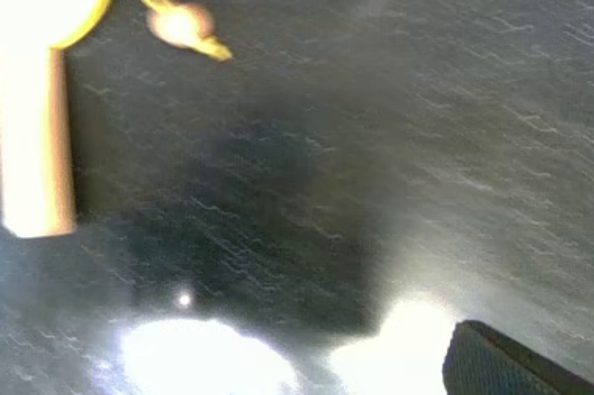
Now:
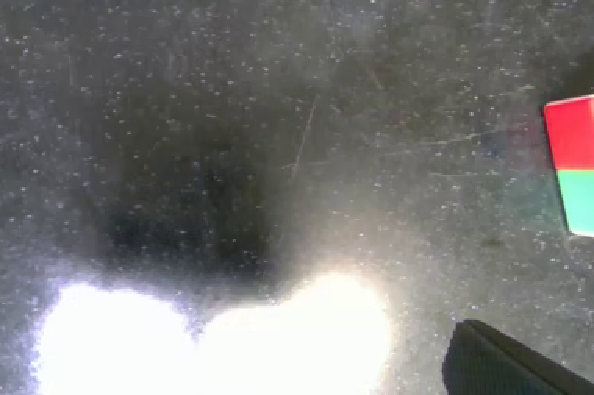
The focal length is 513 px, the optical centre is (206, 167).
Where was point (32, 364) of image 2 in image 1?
out of view
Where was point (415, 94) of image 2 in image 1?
out of view
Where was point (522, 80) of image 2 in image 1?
out of view
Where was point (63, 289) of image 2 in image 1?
out of view
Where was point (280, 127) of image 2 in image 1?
out of view
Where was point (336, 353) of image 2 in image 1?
out of view
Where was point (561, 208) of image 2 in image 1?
out of view
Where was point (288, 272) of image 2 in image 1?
out of view
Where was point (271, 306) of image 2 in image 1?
out of view
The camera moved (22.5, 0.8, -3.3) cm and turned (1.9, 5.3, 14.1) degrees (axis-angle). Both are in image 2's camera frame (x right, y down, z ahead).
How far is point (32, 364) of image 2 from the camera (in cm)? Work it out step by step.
Same point in image 1: out of view, so can't triangulate
Depth by eye ≈ 19.5 cm
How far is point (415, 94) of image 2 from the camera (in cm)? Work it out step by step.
Same point in image 1: out of view, so can't triangulate
Depth by eye ≈ 19.4 cm
